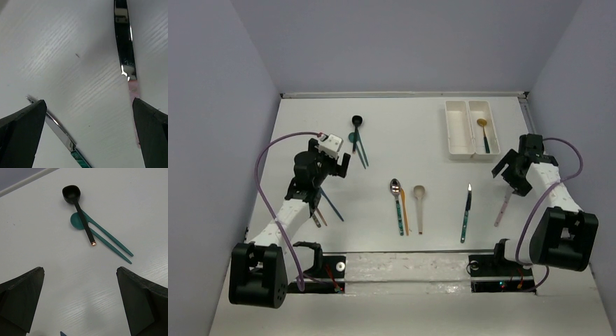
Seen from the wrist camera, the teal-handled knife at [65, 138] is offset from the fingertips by 44 mm left.
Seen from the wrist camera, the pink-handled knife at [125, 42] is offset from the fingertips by 40 mm right.
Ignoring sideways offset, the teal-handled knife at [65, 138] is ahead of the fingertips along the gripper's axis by 20 mm.
